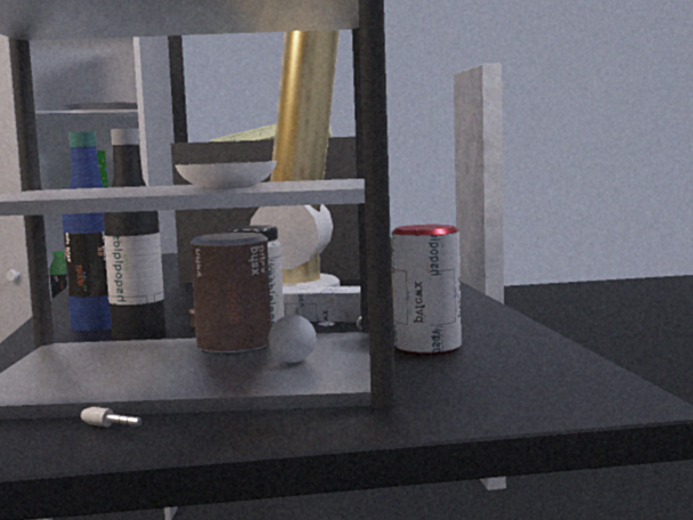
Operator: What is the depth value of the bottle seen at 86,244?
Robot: Approx. 96.1 cm
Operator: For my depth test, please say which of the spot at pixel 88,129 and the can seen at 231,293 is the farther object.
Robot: The spot at pixel 88,129
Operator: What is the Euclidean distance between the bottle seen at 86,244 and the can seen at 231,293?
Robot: Approx. 27.5 cm
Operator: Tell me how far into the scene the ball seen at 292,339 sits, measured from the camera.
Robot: Approx. 72.9 cm
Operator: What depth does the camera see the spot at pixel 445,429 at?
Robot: Approx. 59.1 cm
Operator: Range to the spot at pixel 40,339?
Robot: Approx. 85.2 cm
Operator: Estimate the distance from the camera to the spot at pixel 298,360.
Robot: Approx. 74.2 cm
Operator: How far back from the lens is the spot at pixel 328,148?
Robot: Approx. 126.9 cm
